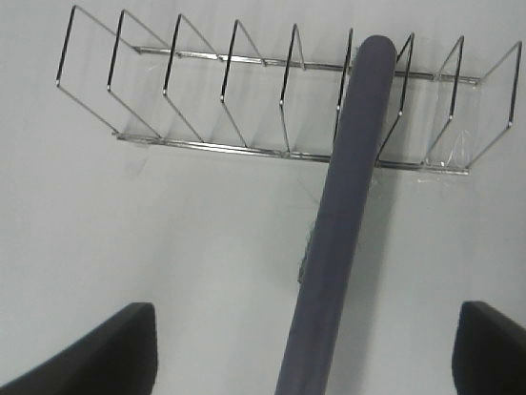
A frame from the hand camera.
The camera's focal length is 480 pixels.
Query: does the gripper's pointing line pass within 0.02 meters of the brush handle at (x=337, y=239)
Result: No.
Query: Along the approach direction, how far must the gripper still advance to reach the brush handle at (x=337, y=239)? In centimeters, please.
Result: 15.7 centimeters.
